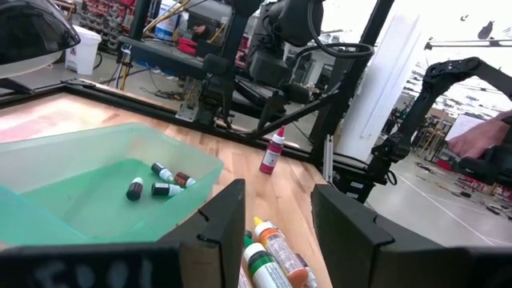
Seen from the camera, the orange-labelled bottle lies at a depth of 0.28 m.
Lining the jaws up with the orange-labelled bottle requires a translation of 0.03 m right and 0.17 m down.
